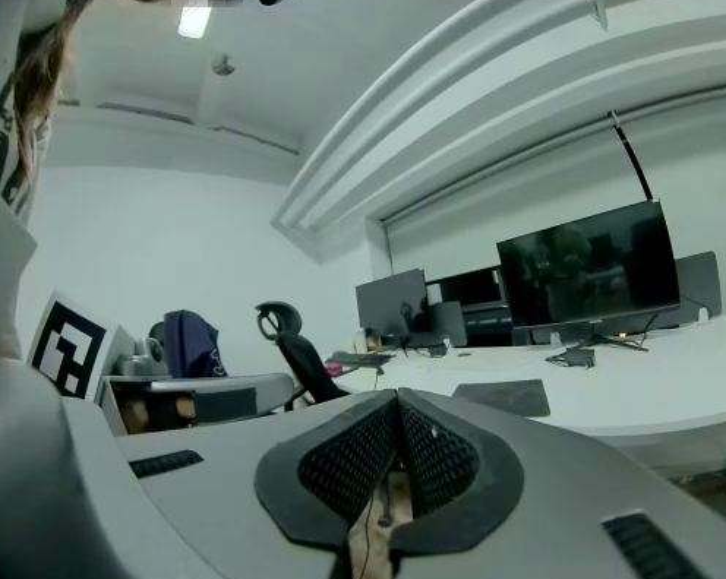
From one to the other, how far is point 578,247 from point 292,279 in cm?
210.4

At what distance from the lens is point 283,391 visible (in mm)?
154

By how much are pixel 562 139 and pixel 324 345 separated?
7.826 feet

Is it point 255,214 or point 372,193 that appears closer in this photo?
point 372,193

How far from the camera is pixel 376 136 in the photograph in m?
1.118

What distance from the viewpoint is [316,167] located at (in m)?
1.345

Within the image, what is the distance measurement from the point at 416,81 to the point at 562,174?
40.27 inches

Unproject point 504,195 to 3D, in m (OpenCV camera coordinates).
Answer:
(0.788, -0.543, 1.039)

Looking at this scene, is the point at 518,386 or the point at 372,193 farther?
the point at 372,193

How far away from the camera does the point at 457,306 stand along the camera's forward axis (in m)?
1.036

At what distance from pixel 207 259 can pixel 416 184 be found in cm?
175.9

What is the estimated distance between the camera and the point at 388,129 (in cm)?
105.9

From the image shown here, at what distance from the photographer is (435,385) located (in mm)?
675

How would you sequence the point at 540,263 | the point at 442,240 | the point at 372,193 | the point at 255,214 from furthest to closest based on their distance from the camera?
1. the point at 255,214
2. the point at 372,193
3. the point at 442,240
4. the point at 540,263

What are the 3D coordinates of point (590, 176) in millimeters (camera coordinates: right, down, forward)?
(1081, -560, 659)

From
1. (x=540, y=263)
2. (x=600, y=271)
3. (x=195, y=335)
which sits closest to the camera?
(x=600, y=271)

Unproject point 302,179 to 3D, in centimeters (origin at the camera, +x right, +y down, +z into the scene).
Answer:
(-44.2, -77.1, 145.9)

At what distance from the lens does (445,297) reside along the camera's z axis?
150.0 centimetres

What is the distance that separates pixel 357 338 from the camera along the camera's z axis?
4.656 ft

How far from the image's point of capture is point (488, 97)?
77.1 centimetres

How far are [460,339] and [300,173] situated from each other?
4.818 feet

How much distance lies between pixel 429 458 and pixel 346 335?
2.011 metres

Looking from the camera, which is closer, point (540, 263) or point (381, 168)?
point (540, 263)
